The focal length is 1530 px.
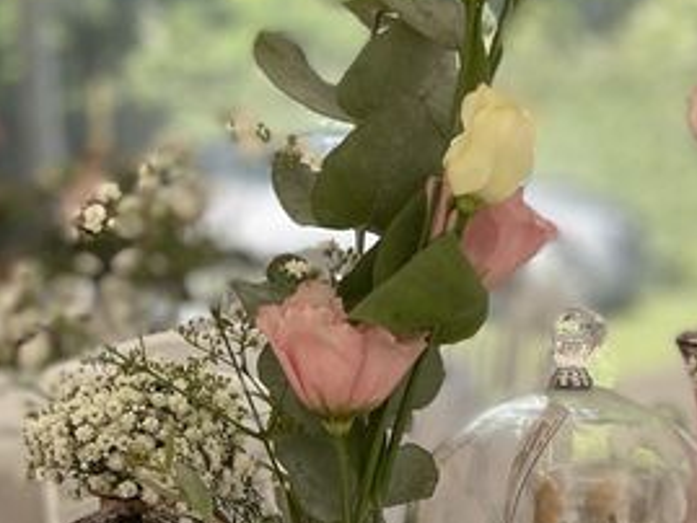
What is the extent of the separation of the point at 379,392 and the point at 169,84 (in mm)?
3908

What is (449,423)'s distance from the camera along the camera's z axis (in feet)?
7.63

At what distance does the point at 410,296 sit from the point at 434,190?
0.07 metres

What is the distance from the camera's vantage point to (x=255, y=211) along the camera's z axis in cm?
440

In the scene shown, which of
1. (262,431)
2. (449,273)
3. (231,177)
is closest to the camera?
(449,273)

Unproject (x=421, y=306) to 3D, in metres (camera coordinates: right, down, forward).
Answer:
(0.03, 0.02, 0.63)

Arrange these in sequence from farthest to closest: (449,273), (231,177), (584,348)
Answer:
(231,177), (584,348), (449,273)

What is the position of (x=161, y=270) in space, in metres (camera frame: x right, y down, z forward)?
(-0.27, 0.01, 2.23)

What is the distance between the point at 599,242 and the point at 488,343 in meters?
1.80

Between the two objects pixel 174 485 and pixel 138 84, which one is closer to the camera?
pixel 174 485

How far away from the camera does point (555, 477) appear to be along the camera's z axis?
0.94 meters

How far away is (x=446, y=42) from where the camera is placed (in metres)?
0.70

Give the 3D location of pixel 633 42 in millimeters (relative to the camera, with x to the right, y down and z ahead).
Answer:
(870, -667, 4615)

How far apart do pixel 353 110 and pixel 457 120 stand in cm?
5

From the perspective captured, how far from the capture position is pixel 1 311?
182 cm

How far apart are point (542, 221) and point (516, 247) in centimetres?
2

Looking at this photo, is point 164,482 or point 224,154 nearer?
point 164,482

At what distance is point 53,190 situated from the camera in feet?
11.5

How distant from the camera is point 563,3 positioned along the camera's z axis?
468 centimetres

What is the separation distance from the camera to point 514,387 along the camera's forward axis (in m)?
3.07

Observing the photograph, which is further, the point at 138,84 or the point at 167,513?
the point at 138,84

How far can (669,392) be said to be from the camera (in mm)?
1949

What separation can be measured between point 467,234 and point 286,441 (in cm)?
14
